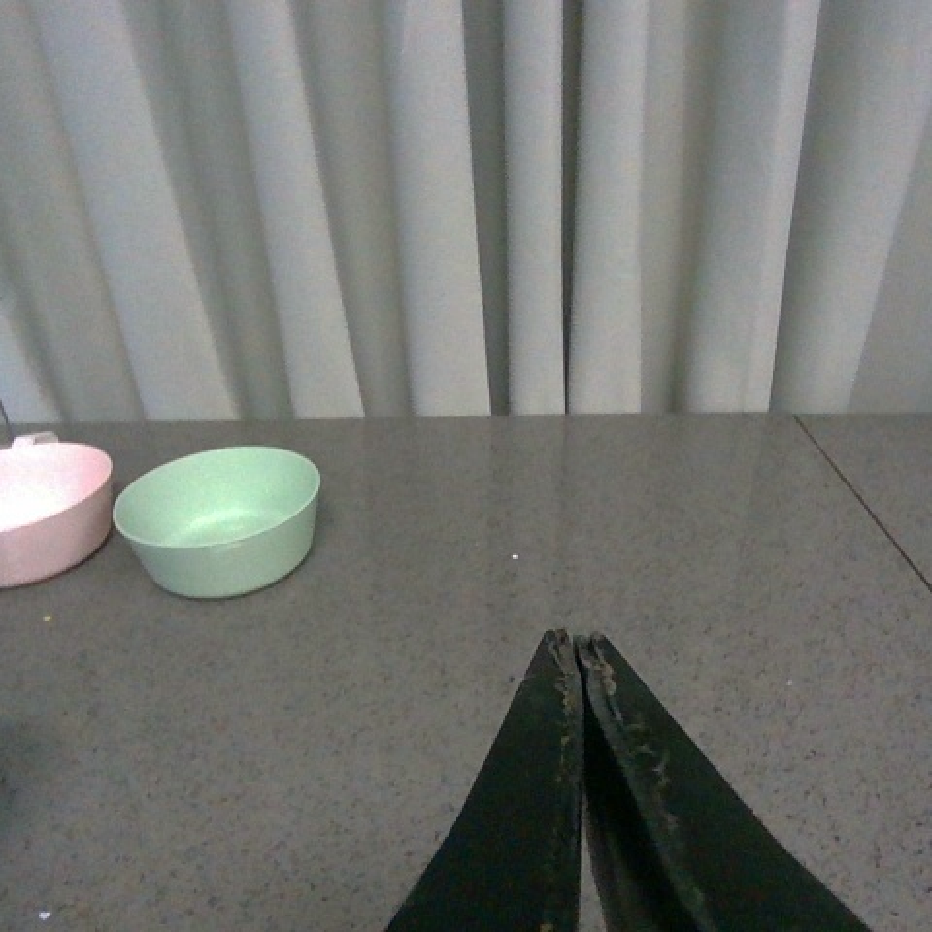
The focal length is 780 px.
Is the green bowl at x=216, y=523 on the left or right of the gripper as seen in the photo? left
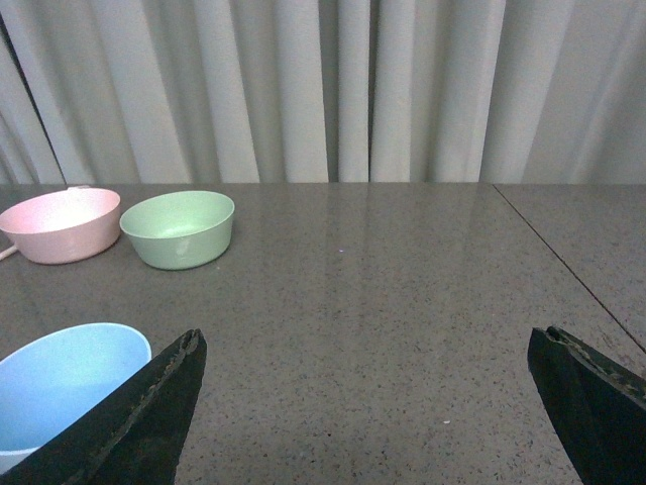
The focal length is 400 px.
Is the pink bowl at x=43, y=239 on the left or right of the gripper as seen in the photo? left
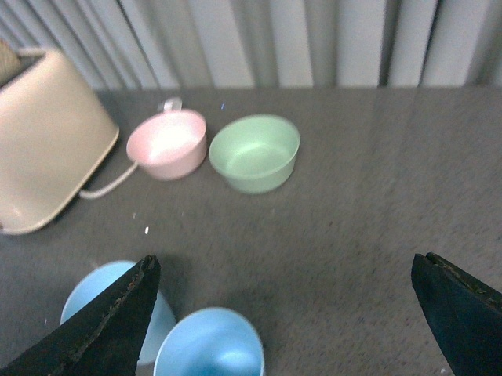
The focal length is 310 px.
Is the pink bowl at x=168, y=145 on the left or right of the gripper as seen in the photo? left
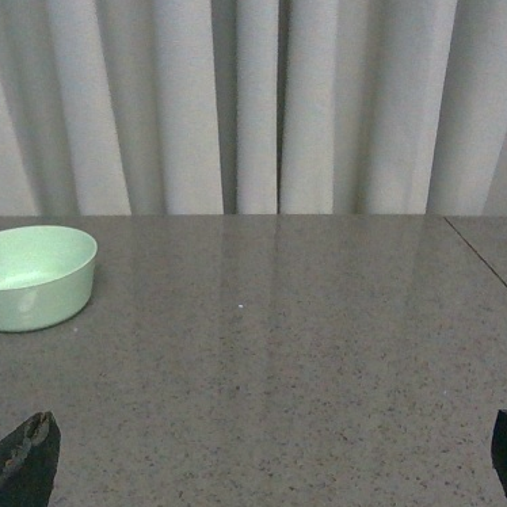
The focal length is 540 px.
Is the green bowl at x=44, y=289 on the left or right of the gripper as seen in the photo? left
